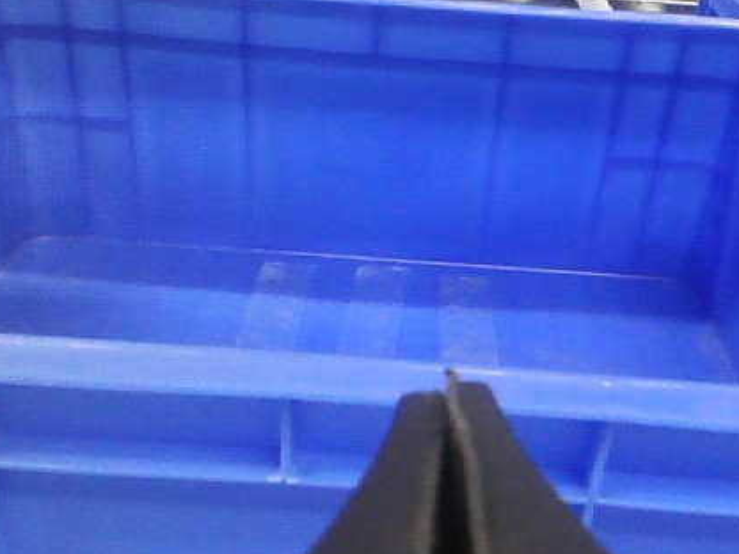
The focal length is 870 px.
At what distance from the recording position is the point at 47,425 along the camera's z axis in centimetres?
19.6

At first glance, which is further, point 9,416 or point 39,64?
point 39,64

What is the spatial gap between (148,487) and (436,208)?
0.972ft

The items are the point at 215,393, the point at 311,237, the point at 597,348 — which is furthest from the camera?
the point at 311,237

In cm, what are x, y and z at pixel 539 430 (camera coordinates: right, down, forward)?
(3.6, 3.3, 18.6)

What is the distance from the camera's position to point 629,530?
20.0 cm

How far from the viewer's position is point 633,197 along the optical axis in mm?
462

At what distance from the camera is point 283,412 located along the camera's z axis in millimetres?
186

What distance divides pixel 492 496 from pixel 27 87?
1.430ft

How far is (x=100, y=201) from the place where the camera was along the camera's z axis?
1.617 ft

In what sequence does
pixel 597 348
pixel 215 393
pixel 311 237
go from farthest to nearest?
pixel 311 237 → pixel 597 348 → pixel 215 393

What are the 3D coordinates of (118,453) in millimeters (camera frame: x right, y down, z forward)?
(-54, 38, 196)

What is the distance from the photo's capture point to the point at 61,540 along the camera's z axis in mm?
215

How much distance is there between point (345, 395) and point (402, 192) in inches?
11.89

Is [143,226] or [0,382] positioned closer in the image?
[0,382]

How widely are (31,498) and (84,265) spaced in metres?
0.293

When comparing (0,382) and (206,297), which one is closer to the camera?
(0,382)

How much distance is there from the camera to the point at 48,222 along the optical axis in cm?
50.1

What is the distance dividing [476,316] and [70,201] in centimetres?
23.2

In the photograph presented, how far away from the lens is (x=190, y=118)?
462 mm

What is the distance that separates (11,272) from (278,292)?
0.456 ft

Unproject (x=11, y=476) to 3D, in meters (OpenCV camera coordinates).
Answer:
(-0.078, 0.043, 0.204)

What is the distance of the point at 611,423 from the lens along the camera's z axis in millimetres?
180
